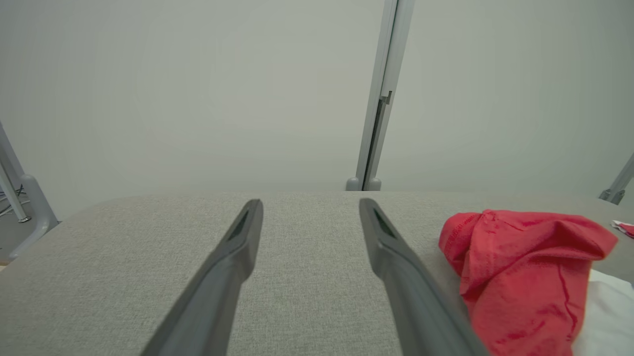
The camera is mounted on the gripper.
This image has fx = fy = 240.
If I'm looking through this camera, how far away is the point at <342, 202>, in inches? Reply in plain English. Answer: The estimated depth of the point at <342, 202> from the camera is 16.0 inches.
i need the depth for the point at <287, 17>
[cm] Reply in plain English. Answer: In camera coordinates, the point at <287, 17> has a depth of 56.2 centimetres.
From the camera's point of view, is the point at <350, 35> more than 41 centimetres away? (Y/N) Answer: Y
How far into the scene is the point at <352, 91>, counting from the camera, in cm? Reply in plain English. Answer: From the lens, the point at <352, 91> is about 66.3 centimetres away.
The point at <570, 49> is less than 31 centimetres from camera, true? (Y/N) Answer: N
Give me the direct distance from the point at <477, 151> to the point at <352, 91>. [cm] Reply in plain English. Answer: The real-world distance between the point at <477, 151> and the point at <352, 91> is approximately 46.8 centimetres.
